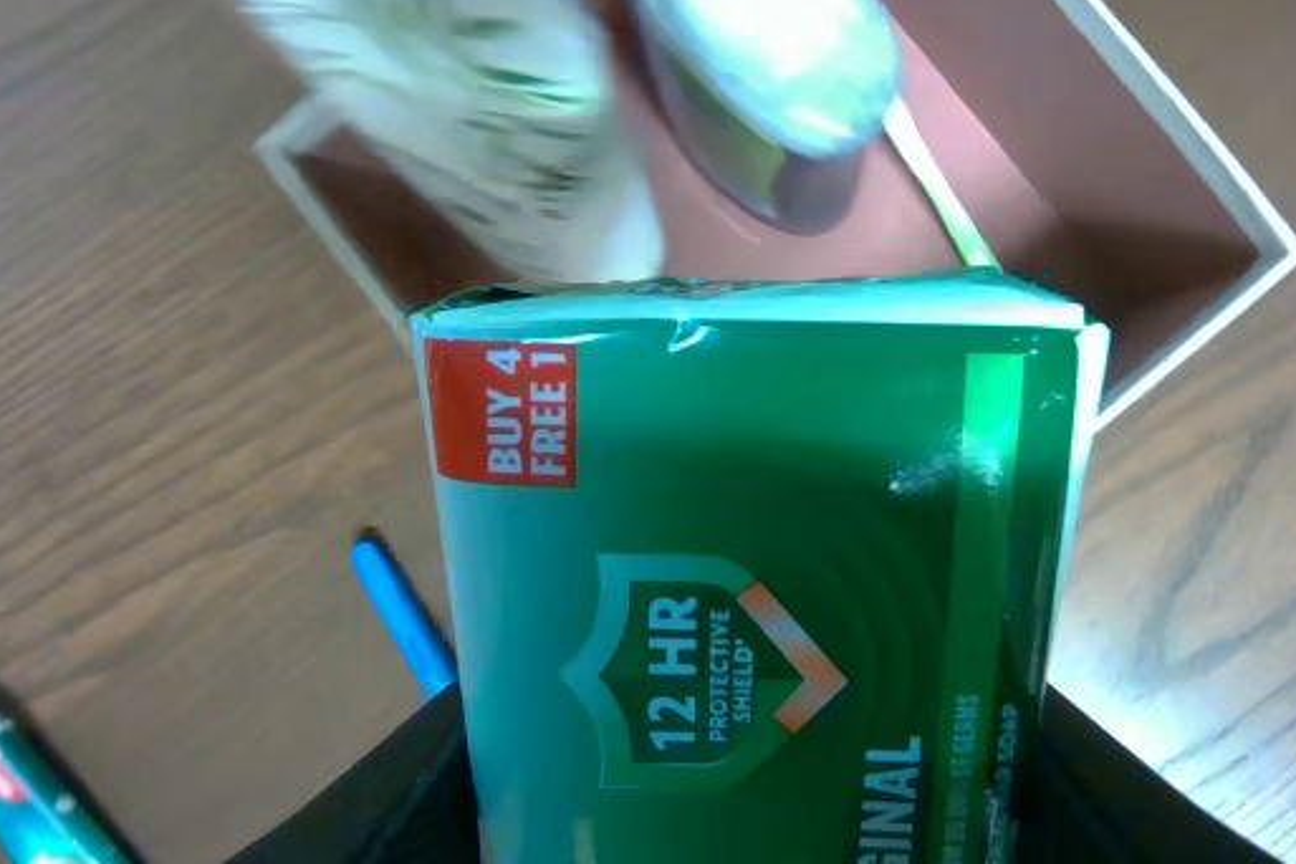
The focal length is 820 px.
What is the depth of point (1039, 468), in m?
0.06
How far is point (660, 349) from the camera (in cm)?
6.1
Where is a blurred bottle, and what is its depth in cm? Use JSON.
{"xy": [759, 69], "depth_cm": 19.3}
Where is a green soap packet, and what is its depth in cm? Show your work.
Position in the image: (759, 562)
Endpoints: (448, 564), (1064, 564)
Apparent size = 1064 − 448 = 616 px
True size ≈ 5.0 cm
Distance from the camera = focal length × true size / apparent size = 820 × 5.0 / 616 = 6.7 cm
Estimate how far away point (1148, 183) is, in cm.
23.3
